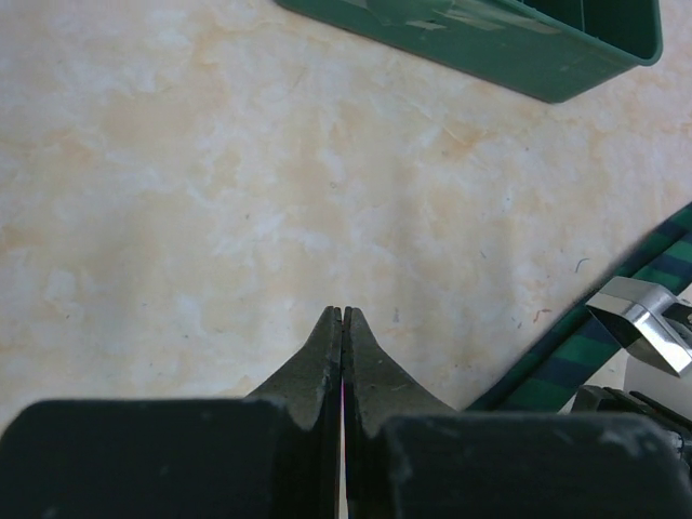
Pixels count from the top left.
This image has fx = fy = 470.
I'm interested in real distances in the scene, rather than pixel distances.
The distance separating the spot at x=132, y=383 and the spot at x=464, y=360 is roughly 8.5in.
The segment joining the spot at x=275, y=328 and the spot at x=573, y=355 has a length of 9.1in.
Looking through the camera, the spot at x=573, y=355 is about 14.1in away.
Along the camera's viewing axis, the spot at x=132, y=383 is 9.8in out.
